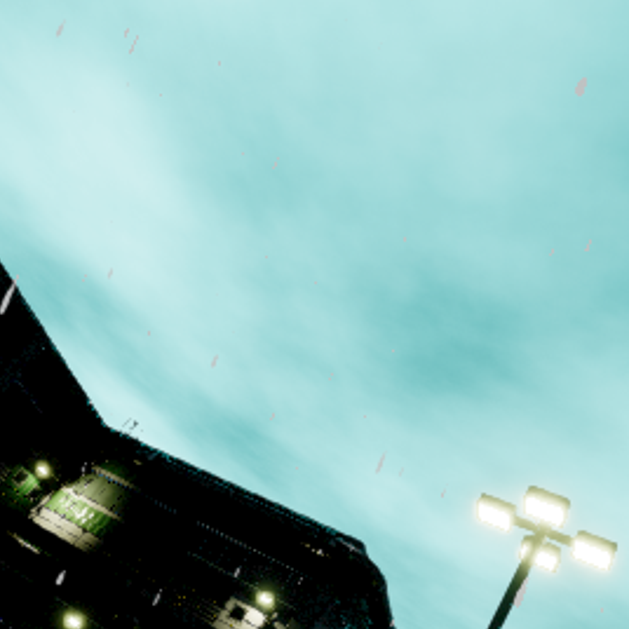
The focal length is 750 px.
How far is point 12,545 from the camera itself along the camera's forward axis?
3251 centimetres

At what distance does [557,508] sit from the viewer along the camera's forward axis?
43.3 feet

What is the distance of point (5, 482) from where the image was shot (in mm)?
34533

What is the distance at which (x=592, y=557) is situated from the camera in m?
13.7

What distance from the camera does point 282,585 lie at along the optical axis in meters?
32.0

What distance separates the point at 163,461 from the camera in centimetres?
3577

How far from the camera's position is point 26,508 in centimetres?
3287
